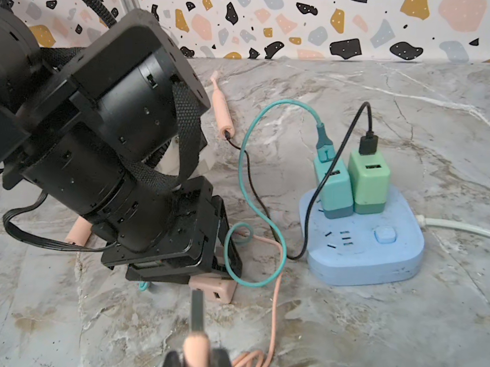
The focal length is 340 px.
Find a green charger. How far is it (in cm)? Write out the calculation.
Pixel: (370, 173)
Endpoints: (364, 135), (375, 213)
Apparent size = √((375 − 364)² + (213 − 135)²) = 79 px
Real size ≈ 6.7 cm
Depth = focal length × real size / apparent size = 340 × 6.7 / 79 = 28.8 cm
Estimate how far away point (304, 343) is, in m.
0.277
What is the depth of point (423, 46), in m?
0.558
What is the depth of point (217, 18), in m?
0.766
